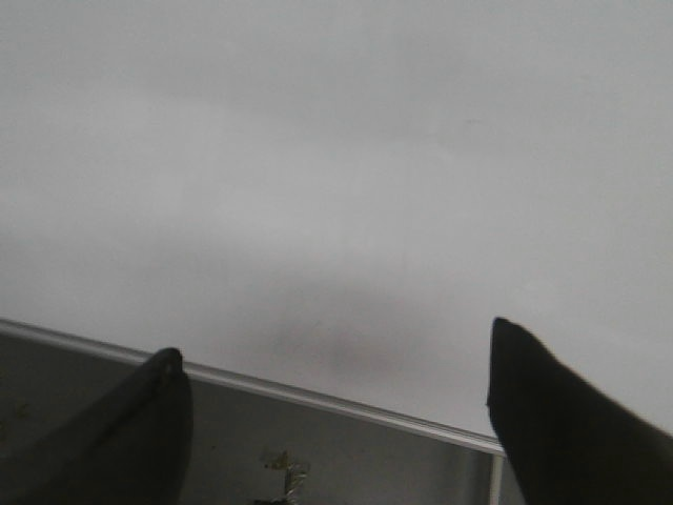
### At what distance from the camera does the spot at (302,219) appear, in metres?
0.324 metres

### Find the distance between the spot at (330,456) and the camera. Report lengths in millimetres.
1073 millimetres

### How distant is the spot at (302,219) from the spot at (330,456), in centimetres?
87.7 centimetres

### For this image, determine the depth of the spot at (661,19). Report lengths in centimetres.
22.9 centimetres

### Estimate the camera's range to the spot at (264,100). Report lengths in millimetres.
284 millimetres

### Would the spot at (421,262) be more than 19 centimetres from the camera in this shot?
yes

